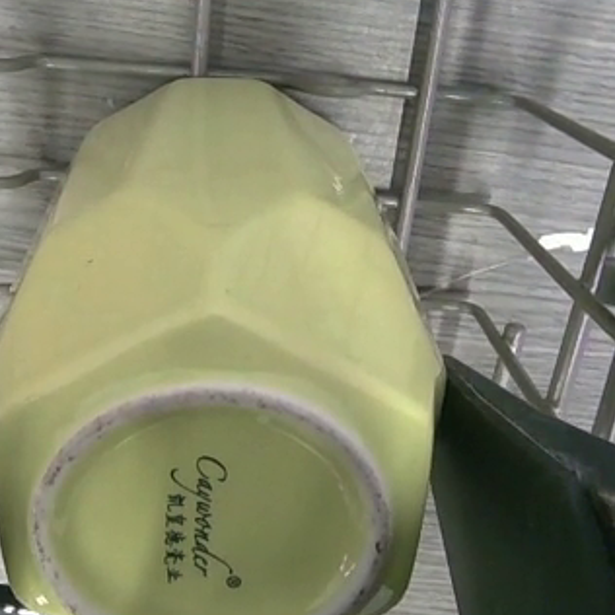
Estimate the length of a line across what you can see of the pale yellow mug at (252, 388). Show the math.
True span: about 6.4 cm
Endpoints: (0, 317), (433, 440)
Span in pixels = sqrt((433 - 0)^2 + (440 - 317)^2) = 450 px
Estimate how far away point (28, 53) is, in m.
0.190
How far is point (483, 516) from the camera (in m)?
0.111
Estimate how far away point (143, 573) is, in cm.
10.5
